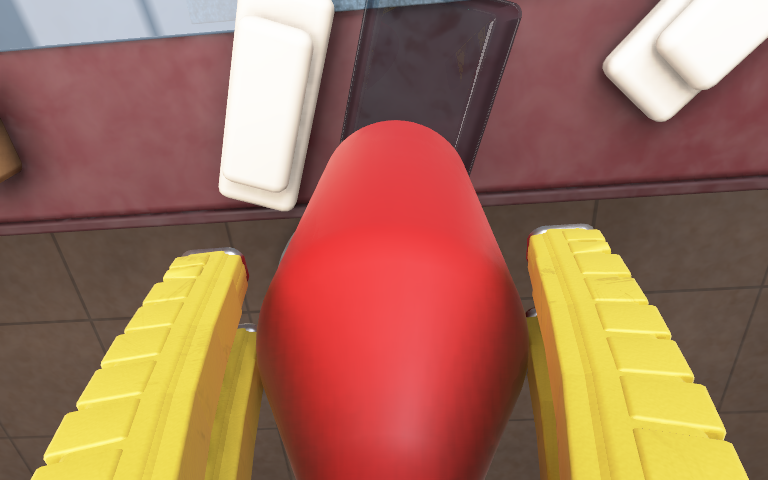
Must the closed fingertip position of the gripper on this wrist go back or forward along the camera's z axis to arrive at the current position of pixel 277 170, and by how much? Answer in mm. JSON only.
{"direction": "forward", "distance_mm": 293}

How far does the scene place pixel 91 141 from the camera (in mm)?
488

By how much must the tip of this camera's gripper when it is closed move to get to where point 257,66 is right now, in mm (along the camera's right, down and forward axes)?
(-113, -173, 247)

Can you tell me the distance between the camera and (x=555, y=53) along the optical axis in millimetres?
438

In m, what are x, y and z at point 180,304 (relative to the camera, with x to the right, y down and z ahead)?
(-0.051, 0.016, 0.112)

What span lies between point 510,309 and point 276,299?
67 millimetres

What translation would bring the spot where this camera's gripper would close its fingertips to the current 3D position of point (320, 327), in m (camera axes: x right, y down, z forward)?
(-0.017, 0.002, -0.033)

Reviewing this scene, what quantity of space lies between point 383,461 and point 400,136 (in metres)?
0.163

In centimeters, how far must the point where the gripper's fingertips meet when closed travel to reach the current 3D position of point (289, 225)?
123.5

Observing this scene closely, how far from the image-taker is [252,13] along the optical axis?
393 millimetres

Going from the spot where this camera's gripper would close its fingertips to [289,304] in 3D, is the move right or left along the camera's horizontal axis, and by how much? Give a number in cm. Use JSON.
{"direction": "left", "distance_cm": 2.7}

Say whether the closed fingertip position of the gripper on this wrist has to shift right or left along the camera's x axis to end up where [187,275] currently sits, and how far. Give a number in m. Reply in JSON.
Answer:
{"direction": "left", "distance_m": 0.056}

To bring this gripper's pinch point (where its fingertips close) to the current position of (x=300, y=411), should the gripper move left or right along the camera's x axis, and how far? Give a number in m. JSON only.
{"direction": "left", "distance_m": 0.021}

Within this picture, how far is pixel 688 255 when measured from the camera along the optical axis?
4.457 ft

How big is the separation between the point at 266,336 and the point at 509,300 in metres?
0.071

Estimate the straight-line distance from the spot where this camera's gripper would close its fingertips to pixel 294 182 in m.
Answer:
0.351

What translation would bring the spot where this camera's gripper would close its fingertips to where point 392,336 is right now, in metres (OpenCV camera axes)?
(0.001, 0.003, -0.039)

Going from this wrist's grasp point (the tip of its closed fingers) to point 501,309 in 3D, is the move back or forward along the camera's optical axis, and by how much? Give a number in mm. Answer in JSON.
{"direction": "back", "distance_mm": 22}

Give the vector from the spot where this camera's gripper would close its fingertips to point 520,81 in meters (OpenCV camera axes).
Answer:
(0.137, -0.181, 0.305)

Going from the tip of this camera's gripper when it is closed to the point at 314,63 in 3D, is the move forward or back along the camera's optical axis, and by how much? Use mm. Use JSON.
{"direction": "forward", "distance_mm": 268}
